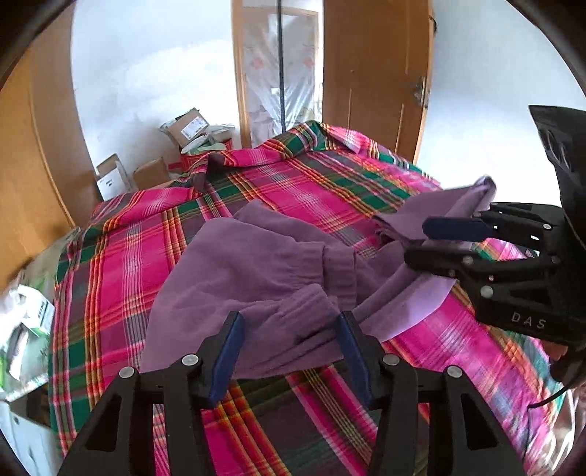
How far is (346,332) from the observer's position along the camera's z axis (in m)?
0.097

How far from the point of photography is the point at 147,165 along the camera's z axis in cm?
86.8

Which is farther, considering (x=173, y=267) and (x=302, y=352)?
(x=173, y=267)

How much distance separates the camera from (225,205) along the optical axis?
13.29 inches

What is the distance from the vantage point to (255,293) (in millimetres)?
190

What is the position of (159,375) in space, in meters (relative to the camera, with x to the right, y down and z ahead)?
(-0.051, 0.046, 0.068)

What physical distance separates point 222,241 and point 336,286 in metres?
0.120

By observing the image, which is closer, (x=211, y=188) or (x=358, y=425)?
(x=358, y=425)

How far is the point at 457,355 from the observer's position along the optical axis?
0.160m

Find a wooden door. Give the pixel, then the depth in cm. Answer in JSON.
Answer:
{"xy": [377, 73], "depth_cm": 96.1}

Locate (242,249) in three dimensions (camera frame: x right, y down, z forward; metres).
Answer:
(-0.046, -0.007, 0.212)

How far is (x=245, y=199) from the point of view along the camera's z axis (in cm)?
34.8

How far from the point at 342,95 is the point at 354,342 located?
182.4 cm

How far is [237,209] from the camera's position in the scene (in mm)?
328

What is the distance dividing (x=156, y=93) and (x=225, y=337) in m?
1.364

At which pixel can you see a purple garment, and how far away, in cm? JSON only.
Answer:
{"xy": [256, 264], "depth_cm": 20.3}

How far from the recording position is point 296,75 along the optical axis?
135.7cm

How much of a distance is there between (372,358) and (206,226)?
232 mm

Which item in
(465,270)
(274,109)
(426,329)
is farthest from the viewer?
(274,109)
